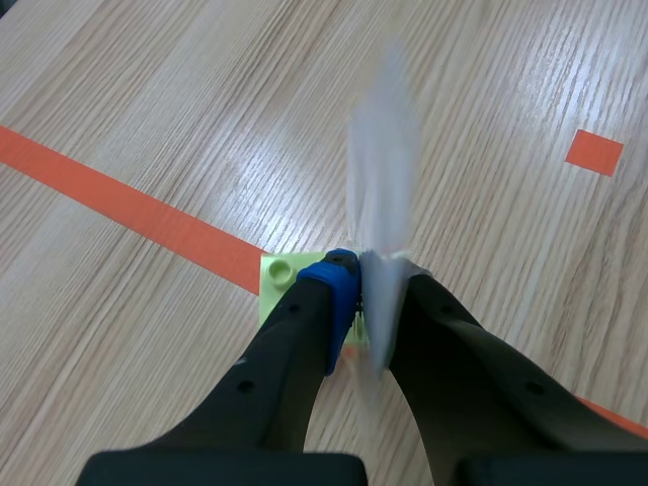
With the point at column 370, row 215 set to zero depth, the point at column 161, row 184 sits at 1.3 inches.
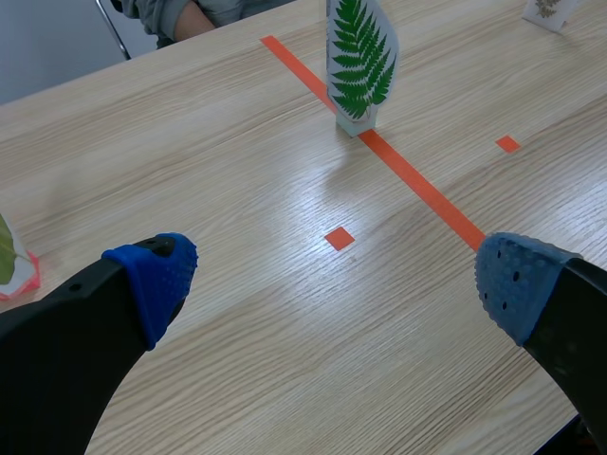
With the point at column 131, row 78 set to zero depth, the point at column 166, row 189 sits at -3.8 inches.
